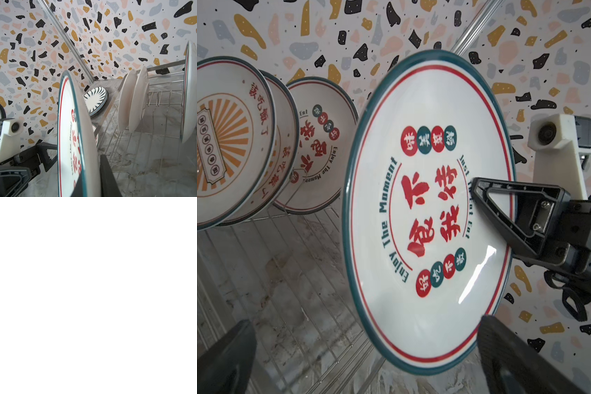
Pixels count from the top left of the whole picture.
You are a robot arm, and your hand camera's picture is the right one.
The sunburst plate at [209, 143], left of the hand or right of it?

left

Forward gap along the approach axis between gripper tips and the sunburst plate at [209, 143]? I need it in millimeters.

193

